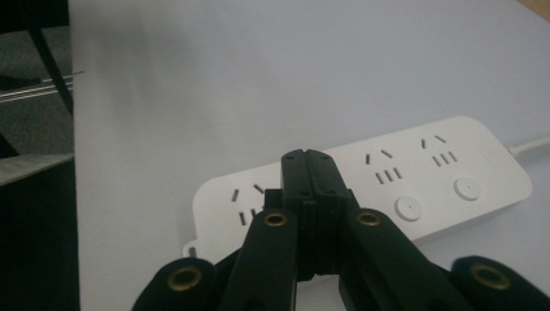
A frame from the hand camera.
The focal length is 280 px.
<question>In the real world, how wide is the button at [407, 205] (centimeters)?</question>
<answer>That'd be about 1.4 centimeters.</answer>
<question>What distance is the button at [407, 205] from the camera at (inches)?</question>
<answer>6.3 inches, roughly.</answer>
